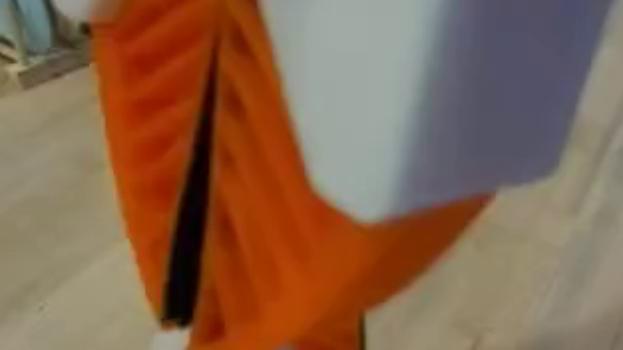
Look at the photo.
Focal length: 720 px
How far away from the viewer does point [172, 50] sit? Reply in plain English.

It's roughly 13.3 cm from the lens.

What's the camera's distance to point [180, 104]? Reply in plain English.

Somewhere near 13.4 cm.

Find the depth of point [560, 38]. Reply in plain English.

Close to 8.8 cm.

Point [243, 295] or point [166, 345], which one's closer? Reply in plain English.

Point [243, 295], I think.

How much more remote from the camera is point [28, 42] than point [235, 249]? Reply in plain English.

Approximately 46.0 cm.

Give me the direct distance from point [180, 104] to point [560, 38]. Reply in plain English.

Around 7.1 cm, point to point.

